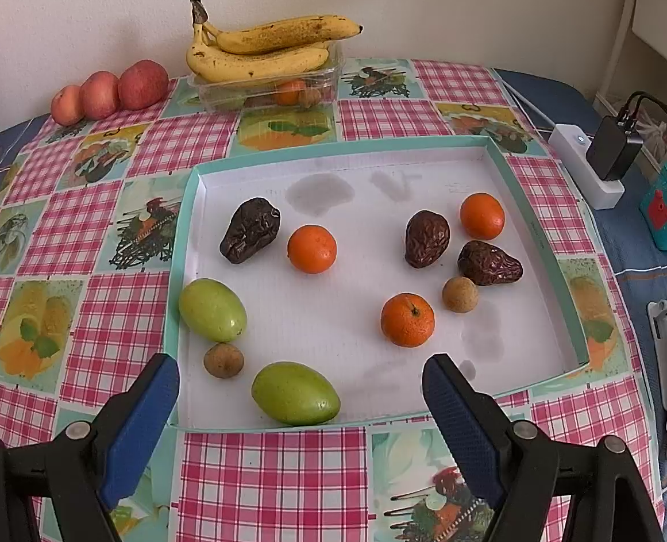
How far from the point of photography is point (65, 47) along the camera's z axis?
39.0 centimetres

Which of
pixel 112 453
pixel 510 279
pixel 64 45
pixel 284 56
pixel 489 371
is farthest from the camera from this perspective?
pixel 64 45

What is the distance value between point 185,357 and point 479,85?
0.510 m

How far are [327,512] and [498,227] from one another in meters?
0.245

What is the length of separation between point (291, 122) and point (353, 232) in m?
0.179

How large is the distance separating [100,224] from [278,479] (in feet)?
1.007

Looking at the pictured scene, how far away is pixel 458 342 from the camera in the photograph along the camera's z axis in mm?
244

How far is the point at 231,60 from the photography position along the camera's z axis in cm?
35.1

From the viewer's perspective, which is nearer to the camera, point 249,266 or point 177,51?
point 249,266

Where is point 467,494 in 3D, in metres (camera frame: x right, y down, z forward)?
(0.093, 0.147, 0.188)

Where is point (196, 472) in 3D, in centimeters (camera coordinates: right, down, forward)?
(-8.9, 13.8, 19.8)

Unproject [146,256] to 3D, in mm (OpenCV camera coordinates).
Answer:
(-172, -13, 293)

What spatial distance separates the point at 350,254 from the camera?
0.283 meters

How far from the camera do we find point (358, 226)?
29.7 centimetres

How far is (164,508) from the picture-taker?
0.180 m

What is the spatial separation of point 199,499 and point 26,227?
0.391 metres

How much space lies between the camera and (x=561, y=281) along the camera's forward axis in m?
0.240

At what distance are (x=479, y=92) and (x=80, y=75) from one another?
2.212ft

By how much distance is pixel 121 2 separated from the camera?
0.355 metres

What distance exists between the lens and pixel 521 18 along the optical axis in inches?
15.85

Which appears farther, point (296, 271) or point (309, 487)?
point (296, 271)

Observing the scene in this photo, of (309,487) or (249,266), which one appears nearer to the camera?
(309,487)

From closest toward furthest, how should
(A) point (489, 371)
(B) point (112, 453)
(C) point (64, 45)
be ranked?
(B) point (112, 453) → (A) point (489, 371) → (C) point (64, 45)
